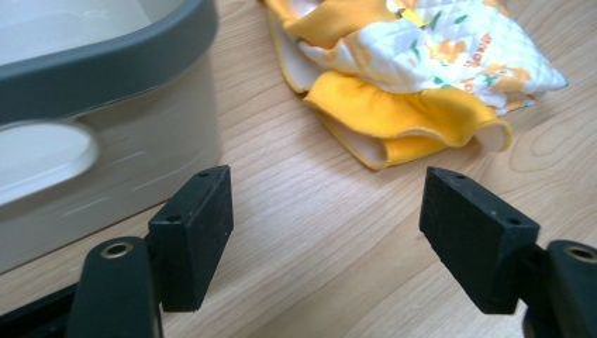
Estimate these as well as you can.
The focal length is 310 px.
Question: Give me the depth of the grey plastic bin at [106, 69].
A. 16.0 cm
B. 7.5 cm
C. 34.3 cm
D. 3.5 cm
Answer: B. 7.5 cm

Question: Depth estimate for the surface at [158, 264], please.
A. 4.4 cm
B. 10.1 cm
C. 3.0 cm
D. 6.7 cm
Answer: D. 6.7 cm

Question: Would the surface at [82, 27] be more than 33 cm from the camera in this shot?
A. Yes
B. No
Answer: B. No

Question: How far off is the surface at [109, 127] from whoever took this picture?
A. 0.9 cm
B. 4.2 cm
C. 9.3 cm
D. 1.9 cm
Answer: C. 9.3 cm

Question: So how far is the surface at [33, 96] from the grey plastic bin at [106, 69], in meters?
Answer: 0.017 m

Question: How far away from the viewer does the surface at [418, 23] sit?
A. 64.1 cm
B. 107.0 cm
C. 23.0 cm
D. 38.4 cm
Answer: C. 23.0 cm

